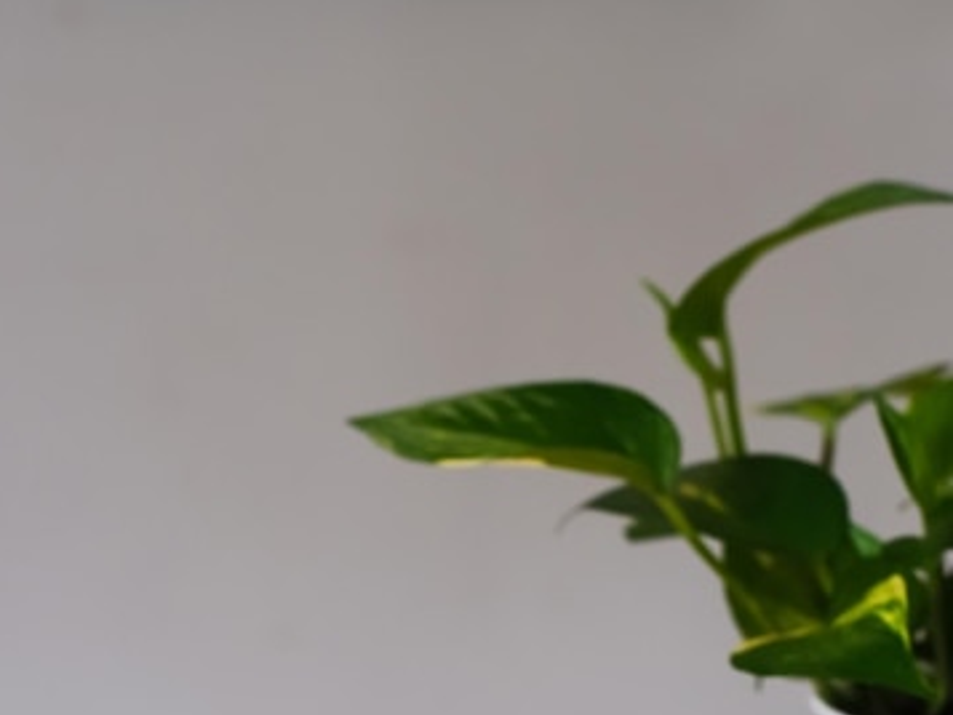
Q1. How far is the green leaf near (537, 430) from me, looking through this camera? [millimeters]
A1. about 869mm

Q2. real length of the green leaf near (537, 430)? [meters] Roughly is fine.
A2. about 0.09m

